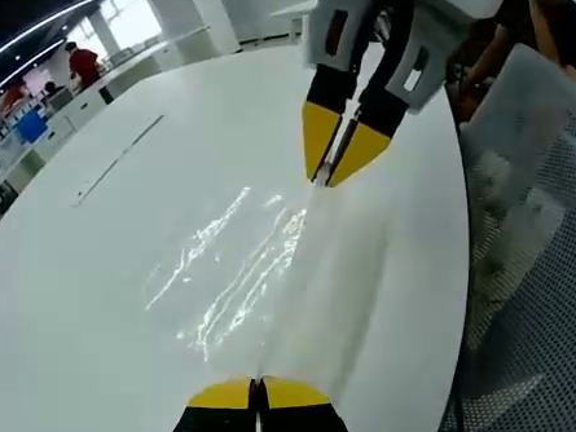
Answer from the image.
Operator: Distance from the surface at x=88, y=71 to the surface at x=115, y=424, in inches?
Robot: approximately 172.8 inches
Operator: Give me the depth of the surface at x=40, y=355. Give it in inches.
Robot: approximately 7.8 inches
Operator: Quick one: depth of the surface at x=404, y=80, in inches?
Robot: approximately 5.1 inches
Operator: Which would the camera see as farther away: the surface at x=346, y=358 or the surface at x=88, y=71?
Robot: the surface at x=88, y=71
